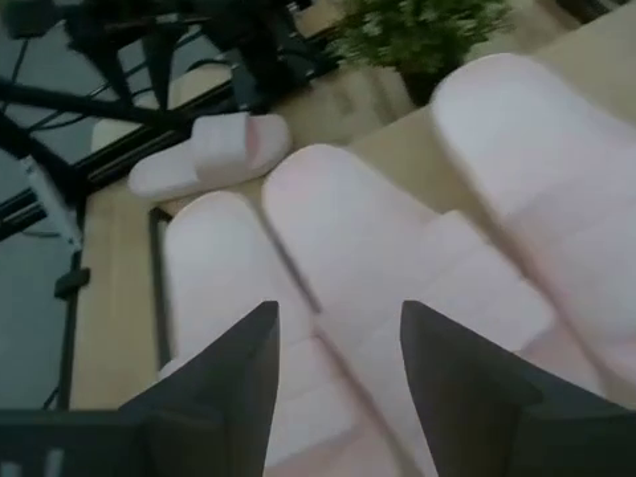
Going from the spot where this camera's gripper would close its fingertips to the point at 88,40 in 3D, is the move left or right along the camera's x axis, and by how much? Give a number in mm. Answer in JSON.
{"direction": "left", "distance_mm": 199}

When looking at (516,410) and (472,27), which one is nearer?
(516,410)

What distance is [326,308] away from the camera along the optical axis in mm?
223

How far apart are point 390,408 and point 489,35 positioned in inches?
13.77

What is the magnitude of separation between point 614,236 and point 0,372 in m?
2.199

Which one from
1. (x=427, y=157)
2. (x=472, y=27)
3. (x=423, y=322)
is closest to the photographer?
(x=423, y=322)

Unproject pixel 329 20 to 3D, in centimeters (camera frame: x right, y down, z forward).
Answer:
(1.7, -33.5, 66.2)

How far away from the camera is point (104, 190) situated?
0.695 metres

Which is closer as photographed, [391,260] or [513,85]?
[391,260]

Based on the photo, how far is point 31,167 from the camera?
0.624m

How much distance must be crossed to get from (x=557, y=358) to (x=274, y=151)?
1.402 ft

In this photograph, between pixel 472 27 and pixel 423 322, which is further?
pixel 472 27

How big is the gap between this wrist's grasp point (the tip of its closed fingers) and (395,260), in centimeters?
11.1

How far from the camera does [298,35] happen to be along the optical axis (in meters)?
0.650

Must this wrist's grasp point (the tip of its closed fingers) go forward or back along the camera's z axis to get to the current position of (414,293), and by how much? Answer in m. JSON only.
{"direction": "forward", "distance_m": 0.094}

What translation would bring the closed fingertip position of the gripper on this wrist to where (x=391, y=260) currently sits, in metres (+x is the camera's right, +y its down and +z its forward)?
(0.030, -0.008, 0.108)

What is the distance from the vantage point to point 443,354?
83 millimetres

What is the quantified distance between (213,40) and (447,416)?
56.9 centimetres

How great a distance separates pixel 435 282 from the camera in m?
0.202

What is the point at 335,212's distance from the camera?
276mm

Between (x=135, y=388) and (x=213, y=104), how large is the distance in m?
0.433

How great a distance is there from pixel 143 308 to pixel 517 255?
1.500 feet

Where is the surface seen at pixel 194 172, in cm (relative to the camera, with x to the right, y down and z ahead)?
(-16.9, -8.9, 58.2)

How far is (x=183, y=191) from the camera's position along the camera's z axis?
59.9 cm

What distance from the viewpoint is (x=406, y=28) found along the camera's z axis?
381 mm

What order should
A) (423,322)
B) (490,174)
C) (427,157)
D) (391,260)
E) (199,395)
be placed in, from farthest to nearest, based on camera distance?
(427,157) > (490,174) > (391,260) > (423,322) > (199,395)

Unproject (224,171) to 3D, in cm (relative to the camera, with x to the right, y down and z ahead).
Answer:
(-12.2, -8.7, 55.7)
